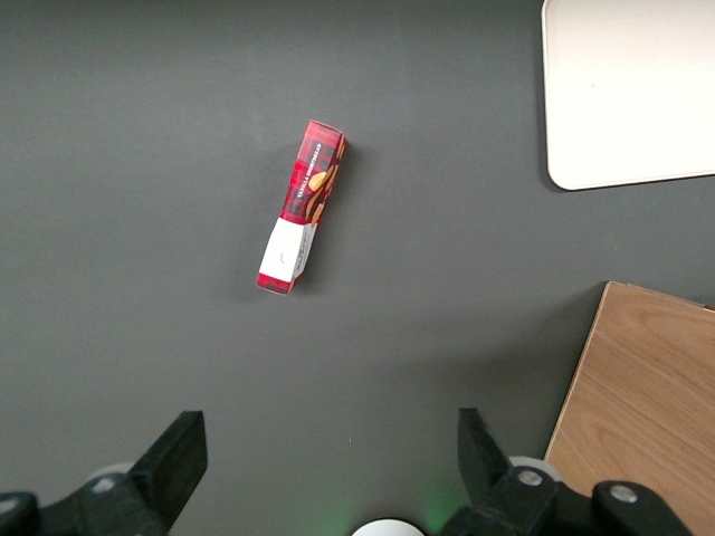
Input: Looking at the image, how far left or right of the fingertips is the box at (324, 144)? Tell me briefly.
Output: Roughly 0.028 m left for the box.
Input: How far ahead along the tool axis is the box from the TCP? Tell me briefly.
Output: Close to 0.372 m.
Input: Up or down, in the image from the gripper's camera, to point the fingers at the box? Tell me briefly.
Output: The answer is up.
